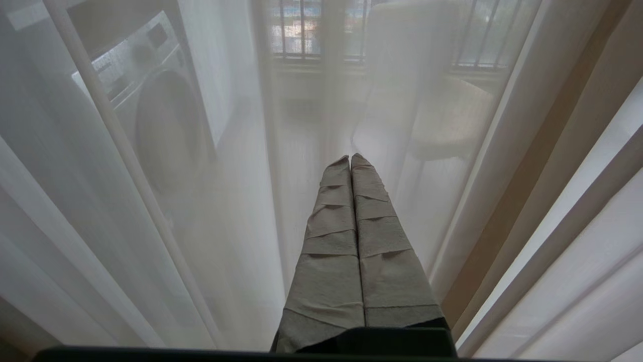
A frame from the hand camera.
(1) Estimate how far from the lens point (x=511, y=291) is.
Solution: 576 millimeters
(2) Say how far point (x=502, y=325) is from point (x=511, y=291).
Solution: 160 millimeters
(3) What's the range from the camera to point (x=502, y=325)?
Solution: 684 millimeters
